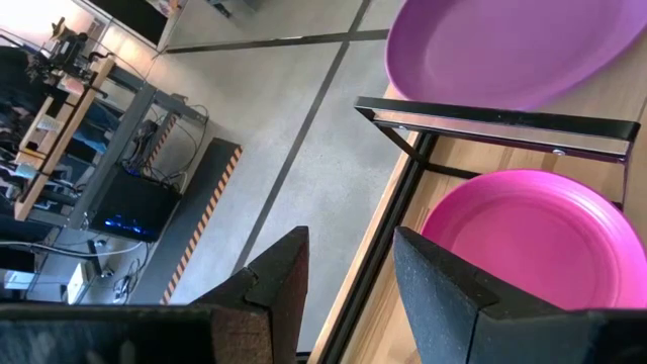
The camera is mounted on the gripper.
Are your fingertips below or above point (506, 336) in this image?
above
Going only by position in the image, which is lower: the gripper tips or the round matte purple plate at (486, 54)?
the gripper tips
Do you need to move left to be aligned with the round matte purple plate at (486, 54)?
no
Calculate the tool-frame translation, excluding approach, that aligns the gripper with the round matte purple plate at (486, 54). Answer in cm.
right: 12.9, up: 6.6
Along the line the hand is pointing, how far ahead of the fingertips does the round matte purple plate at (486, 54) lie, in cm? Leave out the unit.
20.7
